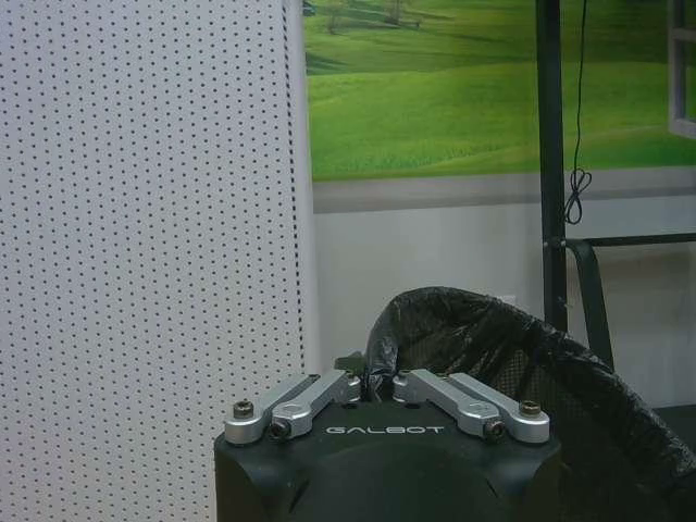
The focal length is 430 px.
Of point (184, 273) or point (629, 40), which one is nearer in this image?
point (184, 273)

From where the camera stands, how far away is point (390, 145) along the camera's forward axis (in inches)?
45.83

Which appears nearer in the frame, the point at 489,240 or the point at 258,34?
the point at 258,34

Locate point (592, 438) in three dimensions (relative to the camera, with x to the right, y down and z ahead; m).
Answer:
(0.161, 0.113, 0.282)

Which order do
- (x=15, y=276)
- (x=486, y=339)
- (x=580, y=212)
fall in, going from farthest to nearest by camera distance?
(x=580, y=212) > (x=15, y=276) > (x=486, y=339)

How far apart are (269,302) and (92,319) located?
0.25m

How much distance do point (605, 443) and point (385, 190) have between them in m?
0.95

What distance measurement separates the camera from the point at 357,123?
1154mm

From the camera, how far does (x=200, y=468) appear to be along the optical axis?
639mm

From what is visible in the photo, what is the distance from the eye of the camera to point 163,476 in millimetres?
635

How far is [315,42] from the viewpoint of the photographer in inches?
44.69

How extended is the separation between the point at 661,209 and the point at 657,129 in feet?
0.75

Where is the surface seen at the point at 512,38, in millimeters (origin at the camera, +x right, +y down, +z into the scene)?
(450, -637, 1173)

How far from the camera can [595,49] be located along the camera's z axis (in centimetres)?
119.2

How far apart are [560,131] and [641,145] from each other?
0.35 m

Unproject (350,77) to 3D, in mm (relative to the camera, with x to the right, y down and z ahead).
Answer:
(2, -514, 1147)

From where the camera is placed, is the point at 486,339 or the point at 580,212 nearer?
the point at 486,339

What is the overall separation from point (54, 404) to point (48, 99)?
43.7cm

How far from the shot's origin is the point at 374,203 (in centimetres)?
116.9

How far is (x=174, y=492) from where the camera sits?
63.7 cm

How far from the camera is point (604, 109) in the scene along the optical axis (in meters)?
1.20

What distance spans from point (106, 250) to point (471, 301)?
54.5cm

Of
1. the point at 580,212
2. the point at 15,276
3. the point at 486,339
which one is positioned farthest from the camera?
the point at 580,212
